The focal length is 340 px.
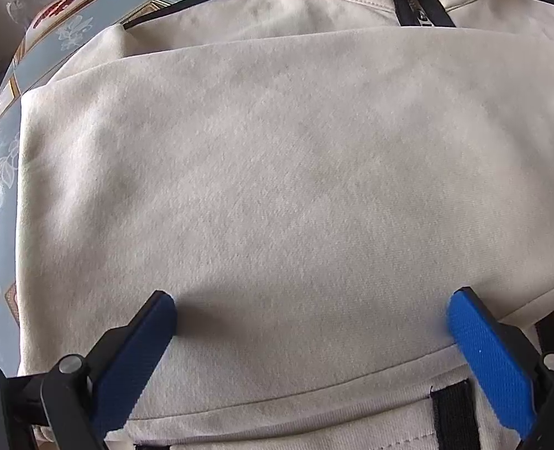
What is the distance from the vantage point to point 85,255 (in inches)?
4.74

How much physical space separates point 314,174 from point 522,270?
8.8 cm

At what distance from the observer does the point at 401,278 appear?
10.9 centimetres

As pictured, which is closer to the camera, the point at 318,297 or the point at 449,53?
the point at 318,297

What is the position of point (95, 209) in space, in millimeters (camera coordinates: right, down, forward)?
(-77, -5, 129)

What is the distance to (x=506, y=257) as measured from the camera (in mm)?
105

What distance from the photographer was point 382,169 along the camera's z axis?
4.98 inches

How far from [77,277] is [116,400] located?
0.207ft

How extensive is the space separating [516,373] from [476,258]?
5.5cm

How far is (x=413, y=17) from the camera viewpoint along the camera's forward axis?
0.558 feet

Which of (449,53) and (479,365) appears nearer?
(479,365)

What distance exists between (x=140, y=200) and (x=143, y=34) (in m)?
0.126

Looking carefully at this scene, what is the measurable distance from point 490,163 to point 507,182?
1.1 centimetres

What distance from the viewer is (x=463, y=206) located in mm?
117

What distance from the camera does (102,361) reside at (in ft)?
0.239

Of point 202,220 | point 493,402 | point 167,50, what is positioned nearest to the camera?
point 493,402

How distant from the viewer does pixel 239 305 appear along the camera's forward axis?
108 millimetres

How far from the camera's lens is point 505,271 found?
0.103 m

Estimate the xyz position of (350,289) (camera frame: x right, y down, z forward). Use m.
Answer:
(0.024, 0.021, 0.108)

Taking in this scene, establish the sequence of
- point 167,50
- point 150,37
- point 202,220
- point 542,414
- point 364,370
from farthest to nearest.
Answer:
point 150,37
point 167,50
point 202,220
point 364,370
point 542,414

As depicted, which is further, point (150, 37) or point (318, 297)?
point (150, 37)

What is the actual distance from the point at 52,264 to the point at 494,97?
0.215 m

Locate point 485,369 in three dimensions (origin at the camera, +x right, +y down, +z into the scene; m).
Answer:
(0.057, 0.042, 0.076)
